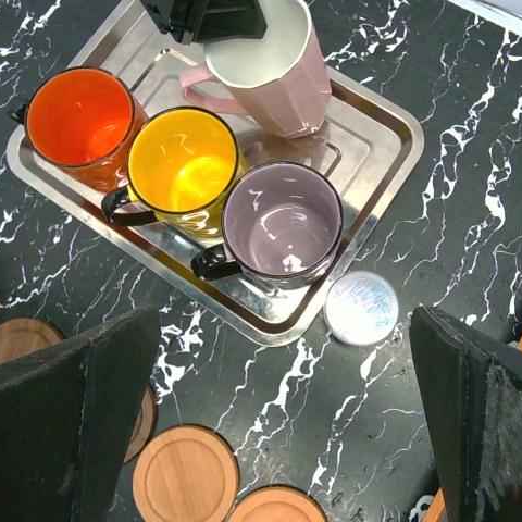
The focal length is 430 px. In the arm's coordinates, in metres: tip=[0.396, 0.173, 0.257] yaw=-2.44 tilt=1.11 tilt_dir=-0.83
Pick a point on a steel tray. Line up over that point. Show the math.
Steel tray: at (368, 146)
Going straight down, the gripper lands at: (311, 344)
Offset right in the picture ≈ 0.057 m
Offset up in the picture ≈ 0.188 m
Picture right, in the arm's axes = (cos(yaw), sin(yaw)) = (cos(-2.44), sin(-2.44)) = (-0.764, -0.645)
Picture up, in the arm's axes = (-sin(yaw), cos(yaw)) = (0.645, -0.764)
Move = offset right * picture right + offset up * picture up = 0.057 * (-0.764, -0.645) + 0.188 * (0.645, -0.764) = (0.078, -0.180) m
Goal = tip + move = (0.396, 0.173) + (0.078, -0.180) = (0.474, -0.007) m
Distance to move = sqrt(0.078^2 + (-0.180)^2) = 0.196 m
Lined up already (within 0.02 m)? 0.196 >= 0.02, so no
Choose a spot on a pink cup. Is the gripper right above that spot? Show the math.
Pink cup: at (237, 62)
Going straight down, the gripper lands at: (311, 344)
Offset right in the picture ≈ -0.050 m
Offset up in the picture ≈ 0.204 m
Picture right, in the arm's axes = (cos(yaw), sin(yaw)) = (cos(-2.44), sin(-2.44)) = (-0.764, -0.645)
Picture up, in the arm's axes = (-sin(yaw), cos(yaw)) = (0.645, -0.764)
Move = offset right * picture right + offset up * picture up = -0.050 * (-0.764, -0.645) + 0.204 * (0.645, -0.764) = (0.170, -0.124) m
Goal = tip + move = (0.396, 0.173) + (0.170, -0.124) = (0.566, 0.049) m
Distance to move = sqrt(0.170^2 + (-0.124)^2) = 0.210 m
Lined up (within 0.02 m)? 0.210 >= 0.02, so no
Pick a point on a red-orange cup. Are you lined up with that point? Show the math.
Red-orange cup: at (83, 119)
Going straight down, the gripper lands at: (311, 344)
Offset right in the picture ≈ -0.203 m
Offset up in the picture ≈ 0.199 m
Picture right, in the arm's axes = (cos(yaw), sin(yaw)) = (cos(-2.44), sin(-2.44)) = (-0.764, -0.645)
Picture up, in the arm's axes = (-sin(yaw), cos(yaw)) = (0.645, -0.764)
Move = offset right * picture right + offset up * picture up = -0.203 * (-0.764, -0.645) + 0.199 * (0.645, -0.764) = (0.283, -0.021) m
Goal = tip + move = (0.396, 0.173) + (0.283, -0.021) = (0.679, 0.152) m
Distance to move = sqrt(0.283^2 + (-0.021)^2) = 0.284 m
Lined up (within 0.02 m)? 0.284 >= 0.02, so no
